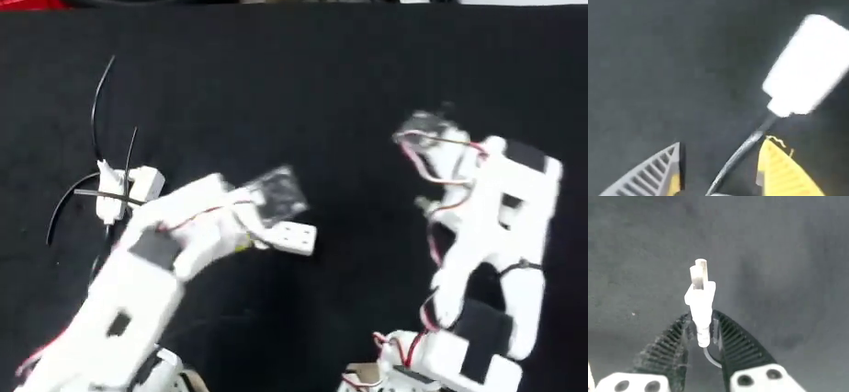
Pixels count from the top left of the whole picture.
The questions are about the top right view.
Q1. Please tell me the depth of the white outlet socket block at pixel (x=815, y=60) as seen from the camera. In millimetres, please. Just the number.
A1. 189

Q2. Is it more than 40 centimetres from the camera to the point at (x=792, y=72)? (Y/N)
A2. N

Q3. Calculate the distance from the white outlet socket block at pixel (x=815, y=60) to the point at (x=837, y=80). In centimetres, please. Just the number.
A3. 1.8

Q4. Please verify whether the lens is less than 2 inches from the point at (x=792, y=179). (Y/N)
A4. N

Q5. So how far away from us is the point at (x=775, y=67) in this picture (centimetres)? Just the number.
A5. 20.1

